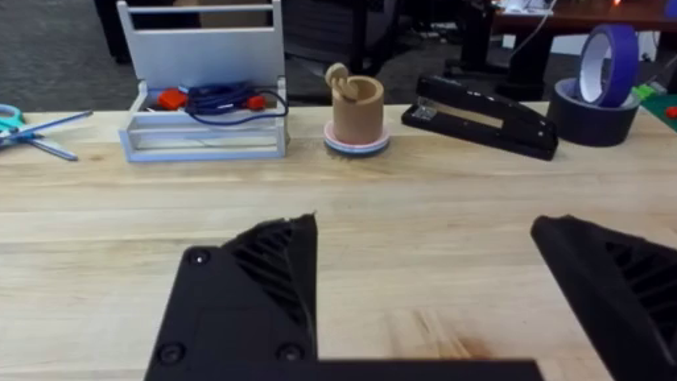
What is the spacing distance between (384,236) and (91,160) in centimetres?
35.8

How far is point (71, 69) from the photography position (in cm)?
314.7

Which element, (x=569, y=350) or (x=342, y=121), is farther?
(x=342, y=121)

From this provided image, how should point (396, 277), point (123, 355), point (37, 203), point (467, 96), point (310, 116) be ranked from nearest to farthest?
point (123, 355)
point (396, 277)
point (37, 203)
point (467, 96)
point (310, 116)

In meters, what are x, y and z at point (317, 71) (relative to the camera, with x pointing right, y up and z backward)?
(-0.097, 0.538, -2.177)

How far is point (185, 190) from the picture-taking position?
50.6 centimetres

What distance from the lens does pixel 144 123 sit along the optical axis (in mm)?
544

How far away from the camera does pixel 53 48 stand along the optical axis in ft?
11.336

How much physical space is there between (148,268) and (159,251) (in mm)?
23

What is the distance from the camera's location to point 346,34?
189.0 cm

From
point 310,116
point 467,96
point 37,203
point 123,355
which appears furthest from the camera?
point 310,116

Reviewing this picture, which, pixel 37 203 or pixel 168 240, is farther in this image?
pixel 37 203

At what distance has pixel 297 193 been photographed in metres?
0.504

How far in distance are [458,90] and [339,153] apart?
16.0 cm

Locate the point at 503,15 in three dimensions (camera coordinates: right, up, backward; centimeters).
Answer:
(46.3, 49.4, -137.6)

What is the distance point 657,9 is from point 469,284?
1.441 meters

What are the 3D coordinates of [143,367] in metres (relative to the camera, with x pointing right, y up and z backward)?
(-0.138, -0.124, -0.332)

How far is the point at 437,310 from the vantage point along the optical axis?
14.96 inches

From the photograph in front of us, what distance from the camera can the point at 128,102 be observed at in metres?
2.735

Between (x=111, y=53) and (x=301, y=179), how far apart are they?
3224 mm

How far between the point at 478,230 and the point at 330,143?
198mm

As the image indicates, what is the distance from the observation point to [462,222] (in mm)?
469

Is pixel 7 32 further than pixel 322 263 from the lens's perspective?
Yes
